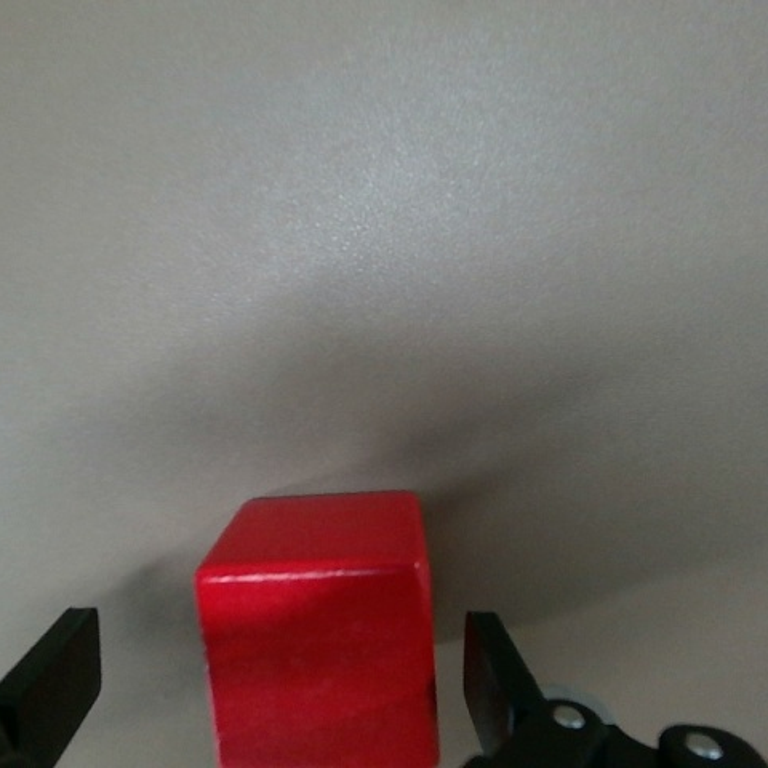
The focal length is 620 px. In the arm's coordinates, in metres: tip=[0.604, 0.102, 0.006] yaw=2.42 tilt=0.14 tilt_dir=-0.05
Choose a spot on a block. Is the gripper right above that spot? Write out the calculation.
Block: at (319, 626)
Spot straight below the gripper: (284, 625)
Error right in the image ≈ 0.013 m
Error up in the image ≈ 0.021 m
Image right, in the arm's axes = (cos(yaw), sin(yaw)) = (cos(2.42), sin(2.42)) = (-0.751, 0.661)
Image up, in the arm's axes = (-sin(yaw), cos(yaw)) = (-0.661, -0.751)
Move = error right × image right + error up × image up = 0.013 × (-0.751, 0.661) + 0.021 × (-0.661, -0.751) = (-0.024, -0.007) m
New position = tip + move = (0.604, 0.102) + (-0.024, -0.007) = (0.580, 0.095) m
Distance to move = √((-0.024)² + (-0.007)²) = 0.025 m
Lined up (within 0.02 m)? 0.025 ≥ 0.02, so no
